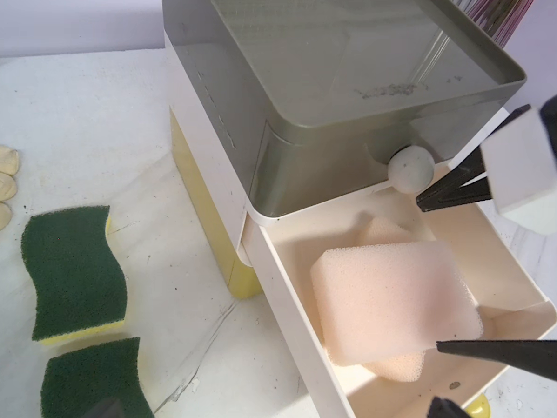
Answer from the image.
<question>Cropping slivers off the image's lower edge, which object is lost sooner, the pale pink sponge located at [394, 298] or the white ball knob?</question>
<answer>the pale pink sponge</answer>
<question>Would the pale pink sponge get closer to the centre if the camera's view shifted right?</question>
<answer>yes</answer>
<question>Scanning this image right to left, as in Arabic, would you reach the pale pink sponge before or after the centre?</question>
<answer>before</answer>
